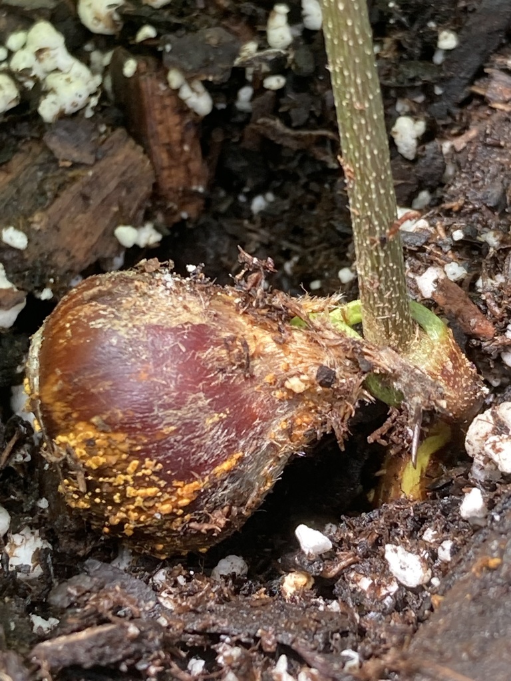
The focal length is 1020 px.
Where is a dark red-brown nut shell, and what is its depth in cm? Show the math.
Pixel: (180, 402)
Edges: (36, 413), (360, 388)
Span in the image = sqrt((360 - 36)^2 + (413 - 388)^2) = 325 px
Actual span ≈ 2.7 cm
Depth = focal length * actual span / span in the image = 1020 * 2.7 / 325 = 8.5 cm
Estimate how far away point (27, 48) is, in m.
0.094
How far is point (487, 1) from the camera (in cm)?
9.7
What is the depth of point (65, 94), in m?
0.097
